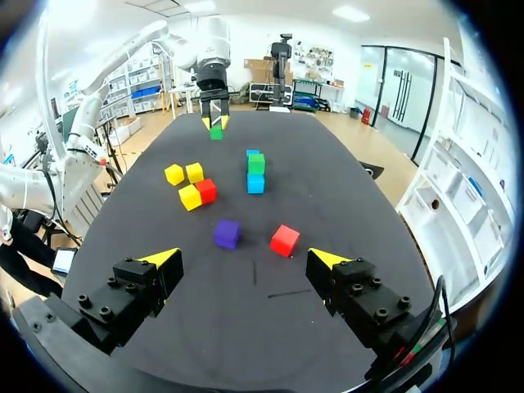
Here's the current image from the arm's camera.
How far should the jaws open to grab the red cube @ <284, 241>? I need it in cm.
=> Approximately 3.3 cm.
